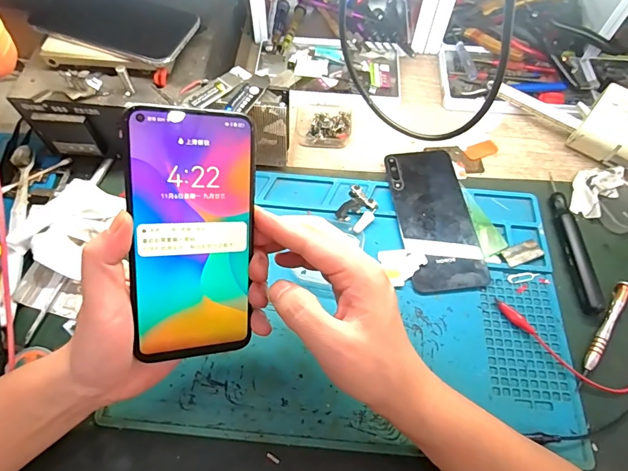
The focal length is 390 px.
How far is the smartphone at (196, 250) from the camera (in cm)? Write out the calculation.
Opposite edges: (185, 107), (185, 358)
Real size parallel to the image plane ≈ 15.8 cm
Size in the image = 358 - 107 = 251 px
Distance = focal length · real size / size in the image = 390 · 15.8 / 251 = 24.5 cm
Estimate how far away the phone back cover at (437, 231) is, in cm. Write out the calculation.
Opposite edges: (420, 152), (453, 291)
Real size parallel to the image plane ≈ 14.4 cm
Size in the image = √((453 - 420)² + (291 - 152)²) = 143 px
Distance = focal length · real size / size in the image = 390 · 14.4 / 143 = 39.3 cm
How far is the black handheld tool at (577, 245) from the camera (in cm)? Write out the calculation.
Opposite edges: (550, 176), (596, 314)
Real size parallel to the image plane ≈ 14.3 cm
Size in the image = √((596 - 550)² + (314 - 176)²) = 145 px
Distance = focal length · real size / size in the image = 390 · 14.3 / 145 = 38.5 cm
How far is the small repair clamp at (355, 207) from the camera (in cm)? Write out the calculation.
Opposite edges: (348, 194), (374, 218)
Real size parallel to the image plane ≈ 3.6 cm
Size in the image = √((374 - 348)² + (218 - 194)²) = 35 px
Distance = focal length · real size / size in the image = 390 · 3.6 / 35 = 40.1 cm
